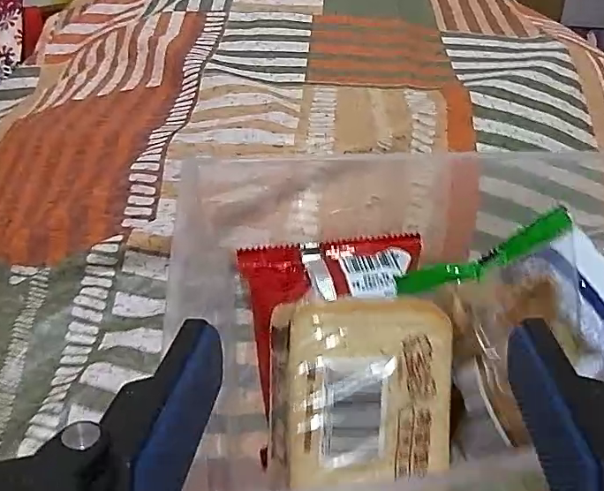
the spot at pixel (168, 243) depth value: 11.1 in
closer one (the spot at pixel (566, 38), the spot at pixel (109, 180)): the spot at pixel (109, 180)
depth of the spot at pixel (403, 364): 6.7 in
the spot at pixel (446, 185) observed depth: 11.6 in
range the spot at pixel (446, 185) to the spot at pixel (405, 367): 6.0 in
range the spot at pixel (109, 180) to the spot at pixel (377, 235): 6.4 in
range to the spot at pixel (405, 367): 6.7 in
